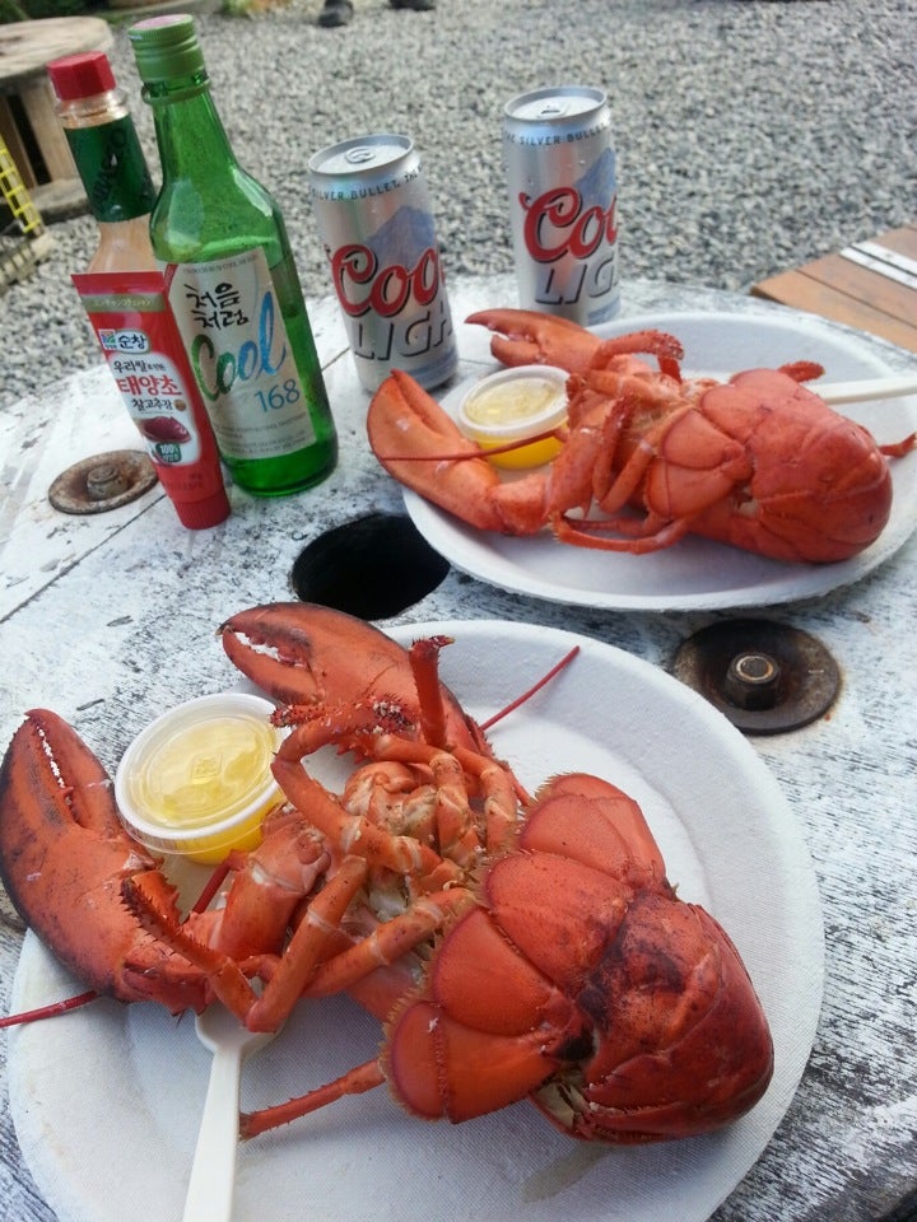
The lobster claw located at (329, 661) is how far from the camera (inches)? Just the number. 22.9
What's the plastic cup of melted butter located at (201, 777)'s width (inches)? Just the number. 2.7
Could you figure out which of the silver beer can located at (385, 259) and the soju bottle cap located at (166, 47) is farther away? silver beer can
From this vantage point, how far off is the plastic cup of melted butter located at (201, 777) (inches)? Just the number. 22.3
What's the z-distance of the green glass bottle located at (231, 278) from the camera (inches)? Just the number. 25.6
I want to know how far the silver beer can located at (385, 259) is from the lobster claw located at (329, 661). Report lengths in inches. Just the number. 9.5
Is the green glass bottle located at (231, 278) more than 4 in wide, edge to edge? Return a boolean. false
